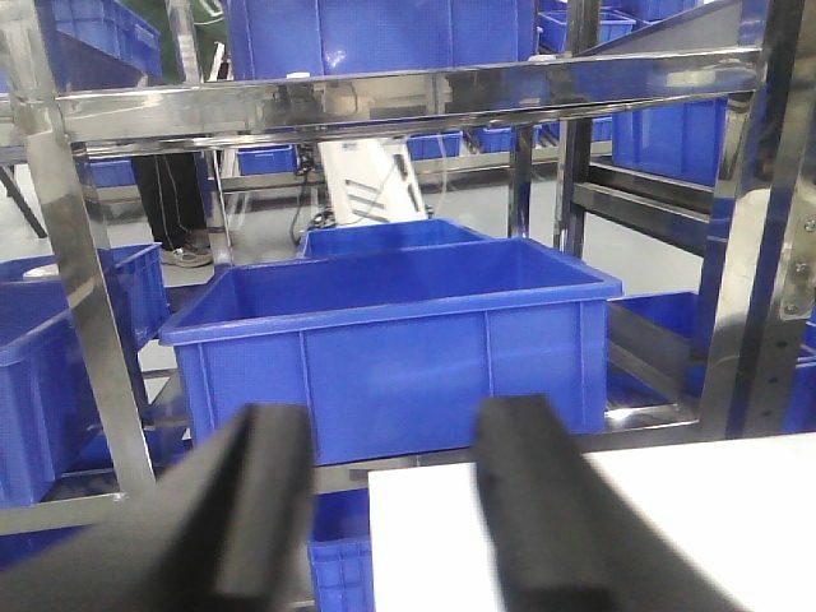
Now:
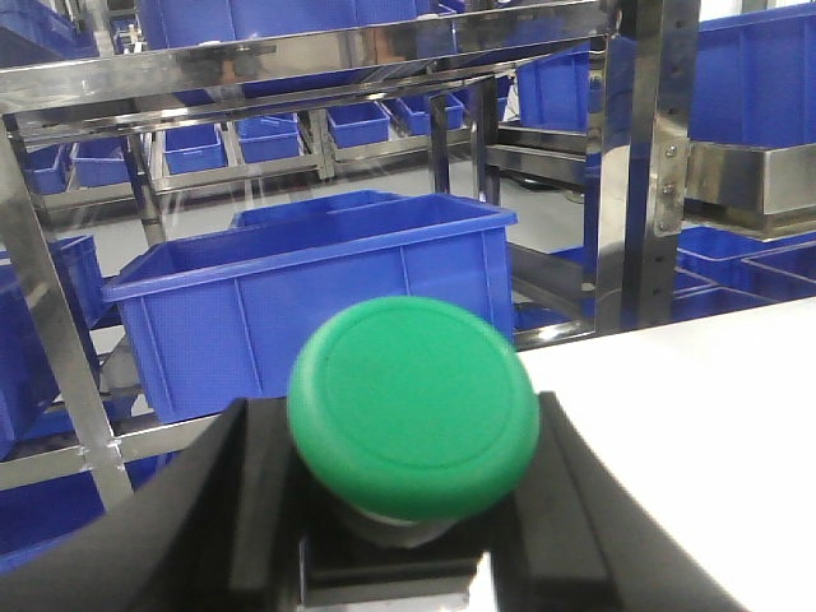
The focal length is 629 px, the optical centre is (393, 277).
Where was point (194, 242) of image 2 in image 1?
[258, 271]
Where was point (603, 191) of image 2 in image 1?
[728, 267]
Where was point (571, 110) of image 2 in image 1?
[674, 152]
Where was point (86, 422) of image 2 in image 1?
[128, 468]
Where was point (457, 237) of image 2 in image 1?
[550, 305]
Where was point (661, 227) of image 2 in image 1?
[788, 309]
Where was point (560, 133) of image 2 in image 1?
[662, 180]
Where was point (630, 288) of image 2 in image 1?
[742, 373]
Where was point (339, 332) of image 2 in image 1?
moved
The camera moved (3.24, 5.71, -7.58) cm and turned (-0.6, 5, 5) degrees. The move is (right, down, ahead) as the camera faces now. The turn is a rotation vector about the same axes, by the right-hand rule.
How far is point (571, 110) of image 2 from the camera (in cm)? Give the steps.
In image 1: (674, 152)
Lens distortion: small
Without the rotation = (674, 152) rotated by (0.6, -5, -5) degrees = (599, 128)
Shift in x = 599 - 571 = 28 px
Pixels from centre = 599 - 393 = 206 px
Depth = (focal length * move right - pixels from centre * move ahead) / shift = (629 * 3.24 - 206 * (-7.58)) / 28 = (2037.96 - (-1561.48)) / 28 = 3599.44 / 28 = 128.6 cm
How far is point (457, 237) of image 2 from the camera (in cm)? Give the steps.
In image 1: (550, 305)
Lens distortion: small
Without the rotation = (550, 305) rotated by (0.6, -5, -5) degrees = (494, 287)
Shift in y = 287 - 237 = 50 px
Pixels from centre = 287 - 277 = 10 px
Depth = (focal length * move down - pixels from centre * move ahead) / shift = (629 * 5.71 - 10 * (-7.58)) / 50 = (3591.59 - (-75.8)) / 50 = 3667.39 / 50 = 73.3 cm
